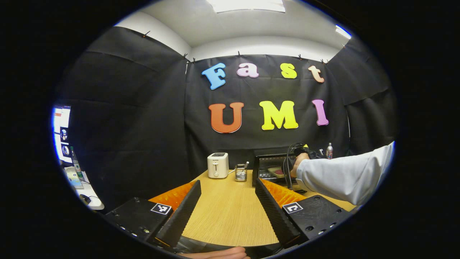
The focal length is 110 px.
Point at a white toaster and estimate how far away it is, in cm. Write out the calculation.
Pixel: (217, 158)
Edges: (207, 165), (228, 165)
Span in the image = 228 - 207 = 21 px
Physical span: about 12.9 cm
Distance = focal length * physical span / span in the image = 110 * 12.9 / 21 = 67.6 cm
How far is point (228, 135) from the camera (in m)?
0.983
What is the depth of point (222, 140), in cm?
98.5
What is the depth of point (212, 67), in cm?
106.4
